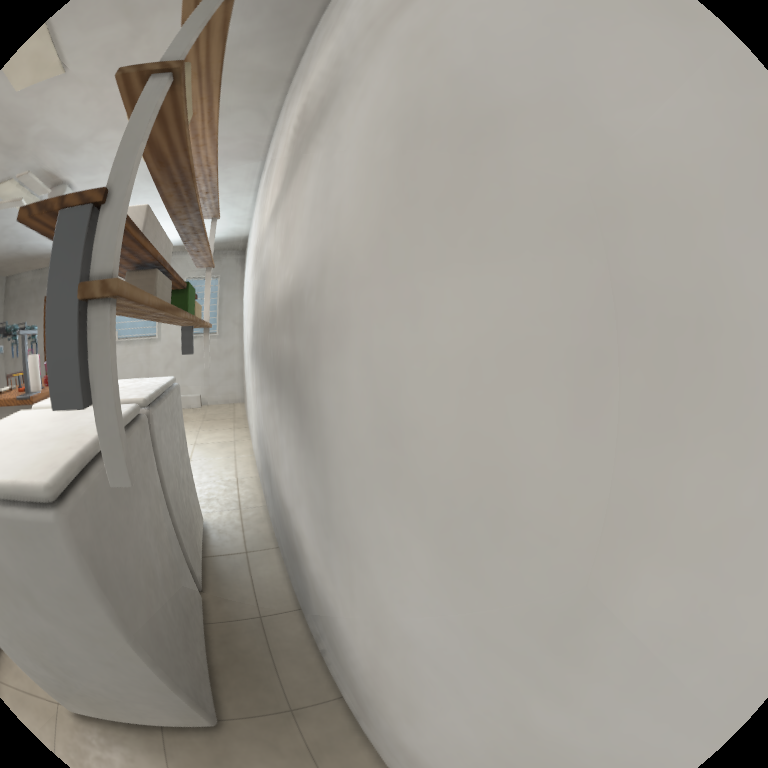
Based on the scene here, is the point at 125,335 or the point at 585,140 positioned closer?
the point at 585,140

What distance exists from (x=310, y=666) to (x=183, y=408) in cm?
480.3

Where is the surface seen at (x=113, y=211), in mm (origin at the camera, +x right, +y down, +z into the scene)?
(-455, -290, 293)

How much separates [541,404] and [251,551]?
182.7 cm

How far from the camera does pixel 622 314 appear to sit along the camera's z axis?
7.8cm

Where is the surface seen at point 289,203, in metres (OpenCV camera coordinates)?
(-0.235, -0.449, 0.625)

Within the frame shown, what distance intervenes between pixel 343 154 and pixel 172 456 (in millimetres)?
1395

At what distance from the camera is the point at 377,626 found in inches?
11.26

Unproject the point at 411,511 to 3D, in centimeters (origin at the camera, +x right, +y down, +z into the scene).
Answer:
(2.1, 9.5, 20.8)

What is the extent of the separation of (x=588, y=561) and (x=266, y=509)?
7.152 feet

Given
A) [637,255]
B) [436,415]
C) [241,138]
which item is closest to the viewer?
[637,255]

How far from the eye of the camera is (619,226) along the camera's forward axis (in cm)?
7.2

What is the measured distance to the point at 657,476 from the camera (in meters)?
0.07

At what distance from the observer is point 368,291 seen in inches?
9.92

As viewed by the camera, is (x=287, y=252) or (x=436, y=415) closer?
(x=436, y=415)

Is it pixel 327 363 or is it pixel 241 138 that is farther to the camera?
pixel 241 138

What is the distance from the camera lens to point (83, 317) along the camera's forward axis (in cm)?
30.7

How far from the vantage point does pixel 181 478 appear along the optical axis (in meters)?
1.23

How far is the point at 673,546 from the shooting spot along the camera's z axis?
2.22 inches

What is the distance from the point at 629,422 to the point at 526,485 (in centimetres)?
5.7

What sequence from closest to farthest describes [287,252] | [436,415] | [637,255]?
[637,255] → [436,415] → [287,252]

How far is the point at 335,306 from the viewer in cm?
32.9

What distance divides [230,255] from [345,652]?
556.8 cm
